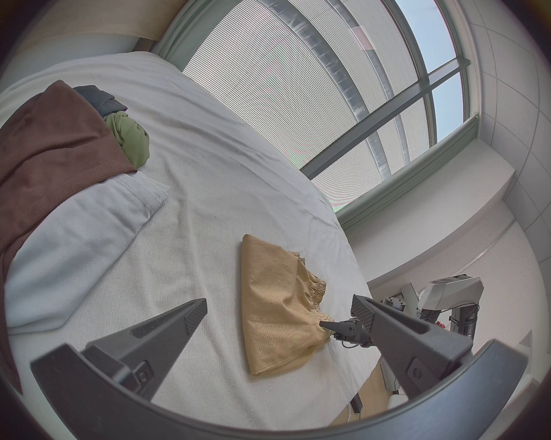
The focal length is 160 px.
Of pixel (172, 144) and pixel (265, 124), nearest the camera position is pixel (172, 144).
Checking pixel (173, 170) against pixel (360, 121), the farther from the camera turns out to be pixel (360, 121).
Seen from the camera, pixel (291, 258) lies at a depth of 13 inches.
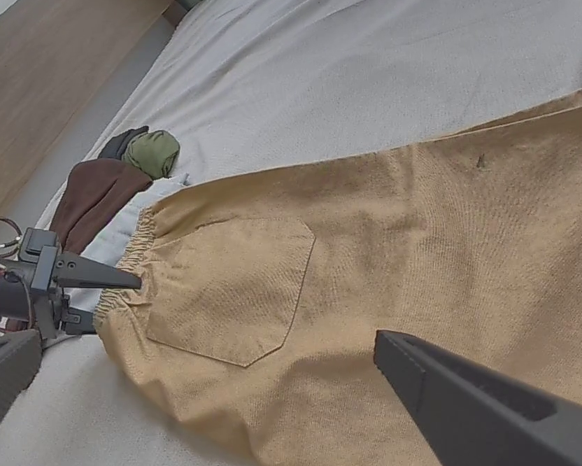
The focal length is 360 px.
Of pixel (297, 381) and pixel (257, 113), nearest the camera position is pixel (297, 381).
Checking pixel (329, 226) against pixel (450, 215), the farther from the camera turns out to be pixel (329, 226).
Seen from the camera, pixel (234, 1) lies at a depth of 35 inches.
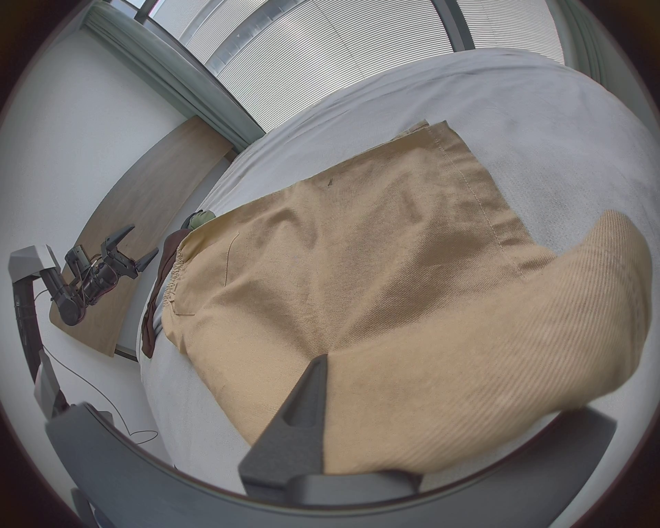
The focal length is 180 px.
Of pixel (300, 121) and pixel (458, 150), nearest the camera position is pixel (458, 150).
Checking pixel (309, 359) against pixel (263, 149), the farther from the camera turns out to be pixel (263, 149).
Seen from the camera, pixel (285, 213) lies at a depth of 7 inches.
